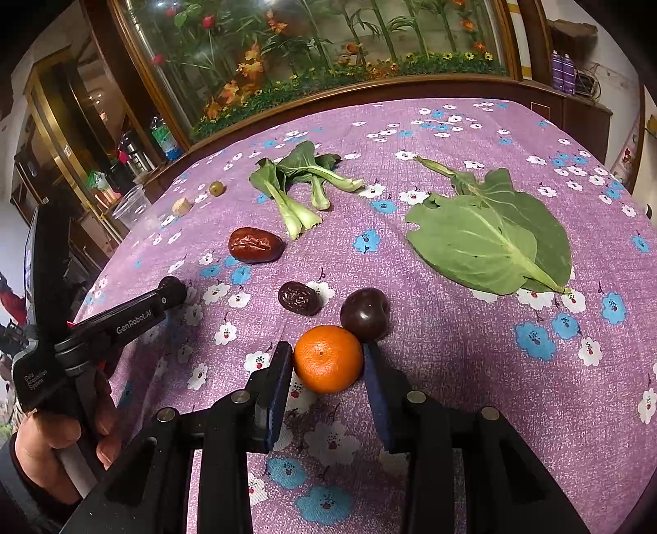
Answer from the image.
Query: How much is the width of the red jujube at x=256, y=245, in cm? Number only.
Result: 2.8
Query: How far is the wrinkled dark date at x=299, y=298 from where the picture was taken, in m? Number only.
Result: 0.147
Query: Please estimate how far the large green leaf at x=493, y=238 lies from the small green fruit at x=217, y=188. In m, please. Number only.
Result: 0.365
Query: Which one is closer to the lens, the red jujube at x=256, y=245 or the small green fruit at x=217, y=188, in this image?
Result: red jujube
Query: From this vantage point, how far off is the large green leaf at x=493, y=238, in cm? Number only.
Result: 13.0
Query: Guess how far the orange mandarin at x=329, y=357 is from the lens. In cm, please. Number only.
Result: 10.8
